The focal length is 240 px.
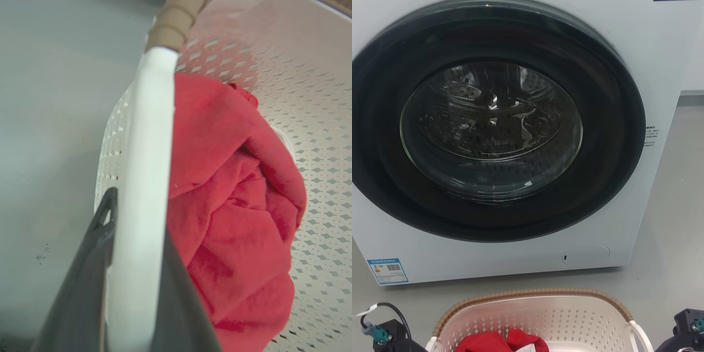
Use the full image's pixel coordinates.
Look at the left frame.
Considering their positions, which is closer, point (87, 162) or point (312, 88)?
point (312, 88)

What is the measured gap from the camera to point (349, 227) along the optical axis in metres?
0.276

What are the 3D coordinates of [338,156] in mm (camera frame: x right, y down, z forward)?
(167, -19, 282)

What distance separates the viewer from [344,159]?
28.0 centimetres

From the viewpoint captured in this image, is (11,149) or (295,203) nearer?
(295,203)

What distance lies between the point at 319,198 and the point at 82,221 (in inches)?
12.68

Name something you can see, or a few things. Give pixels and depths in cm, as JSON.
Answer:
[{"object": "laundry basket", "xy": [340, 122], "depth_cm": 26.6}]

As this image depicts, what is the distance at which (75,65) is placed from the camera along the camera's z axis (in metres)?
0.367

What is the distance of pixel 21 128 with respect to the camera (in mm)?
328

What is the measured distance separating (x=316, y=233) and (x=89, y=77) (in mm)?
381

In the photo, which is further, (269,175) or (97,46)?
(97,46)

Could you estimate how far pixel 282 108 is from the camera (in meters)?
0.270

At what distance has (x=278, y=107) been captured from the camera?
27.0 cm

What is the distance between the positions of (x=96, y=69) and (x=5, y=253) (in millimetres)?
326

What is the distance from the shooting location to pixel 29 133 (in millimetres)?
334

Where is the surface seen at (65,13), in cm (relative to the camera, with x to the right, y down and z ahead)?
(-17.5, -26.3, 35.9)

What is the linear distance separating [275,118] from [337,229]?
13.5cm

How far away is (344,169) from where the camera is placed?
0.922 ft
